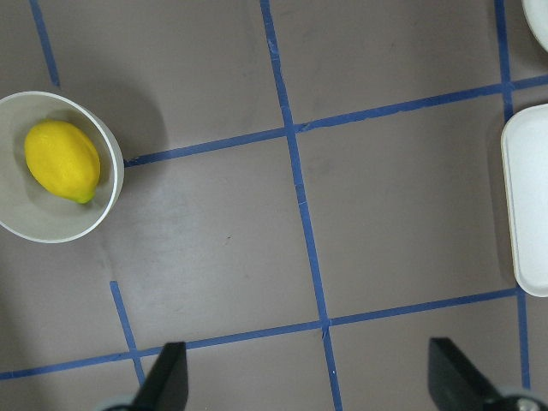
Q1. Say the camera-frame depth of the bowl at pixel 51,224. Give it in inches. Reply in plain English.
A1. 16.9 inches, roughly.

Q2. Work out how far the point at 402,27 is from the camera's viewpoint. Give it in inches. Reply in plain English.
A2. Roughly 16.4 inches.

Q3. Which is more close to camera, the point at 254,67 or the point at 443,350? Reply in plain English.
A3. Going with the point at 443,350.

